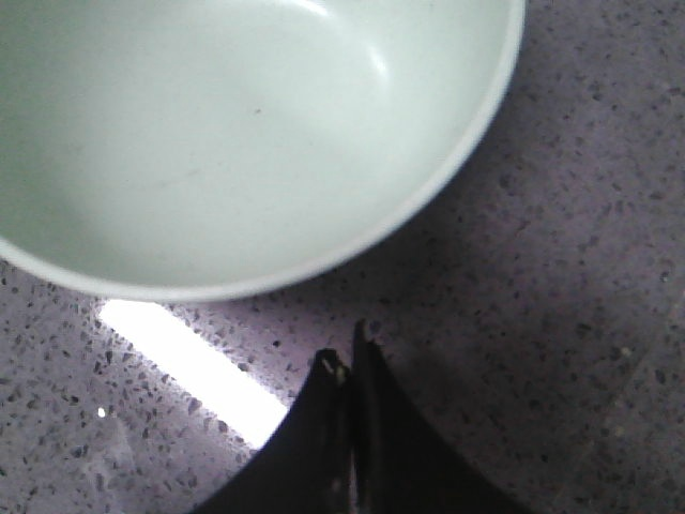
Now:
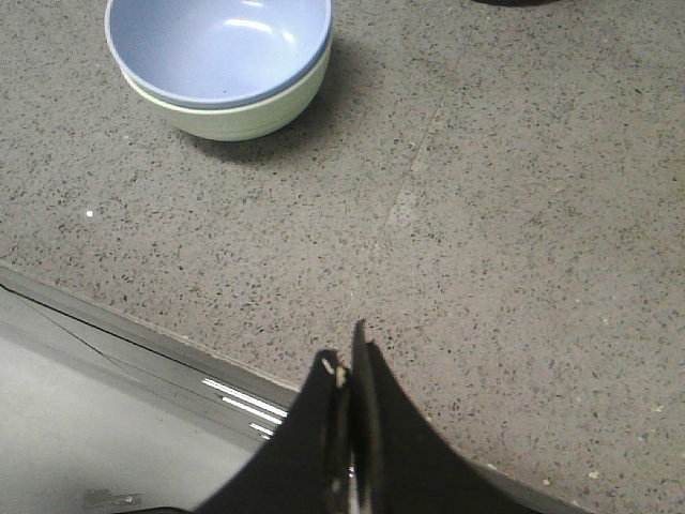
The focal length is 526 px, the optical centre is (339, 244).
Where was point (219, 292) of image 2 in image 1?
out of view
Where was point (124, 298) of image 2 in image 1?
out of view
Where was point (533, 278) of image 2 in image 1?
out of view
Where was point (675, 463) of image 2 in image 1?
out of view
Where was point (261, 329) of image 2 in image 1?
out of view
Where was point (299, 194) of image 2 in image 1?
hidden
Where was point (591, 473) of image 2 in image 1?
out of view
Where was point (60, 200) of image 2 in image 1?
out of view
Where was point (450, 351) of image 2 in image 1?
out of view
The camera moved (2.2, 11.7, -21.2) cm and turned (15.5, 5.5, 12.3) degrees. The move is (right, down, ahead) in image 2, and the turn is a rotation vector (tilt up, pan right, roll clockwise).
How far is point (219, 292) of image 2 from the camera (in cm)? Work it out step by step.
Same point in image 1: out of view, so can't triangulate
Depth by eye ≈ 30.3 cm
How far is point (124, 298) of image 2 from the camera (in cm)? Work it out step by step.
Same point in image 1: out of view, so can't triangulate
Depth by eye ≈ 30.4 cm
